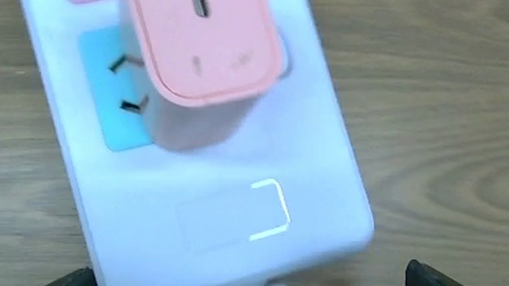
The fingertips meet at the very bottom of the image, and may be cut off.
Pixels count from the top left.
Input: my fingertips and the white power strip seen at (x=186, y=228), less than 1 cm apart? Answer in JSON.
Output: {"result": false}
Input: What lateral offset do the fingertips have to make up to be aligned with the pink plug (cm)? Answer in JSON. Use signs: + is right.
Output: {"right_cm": -0.8}
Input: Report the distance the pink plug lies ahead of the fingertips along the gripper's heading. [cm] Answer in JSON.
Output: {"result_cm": 1.2}
